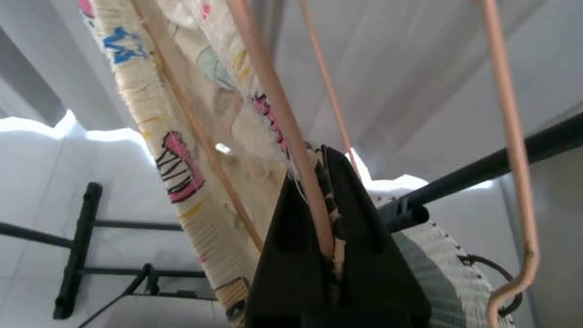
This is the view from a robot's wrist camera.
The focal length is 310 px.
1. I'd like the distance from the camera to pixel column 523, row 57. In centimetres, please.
Roughly 59.4 cm.
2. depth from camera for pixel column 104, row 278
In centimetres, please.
90.0 cm or so.
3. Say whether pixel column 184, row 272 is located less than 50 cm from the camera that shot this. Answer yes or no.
no
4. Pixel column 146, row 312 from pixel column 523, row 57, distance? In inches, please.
Just about 38.6 in.
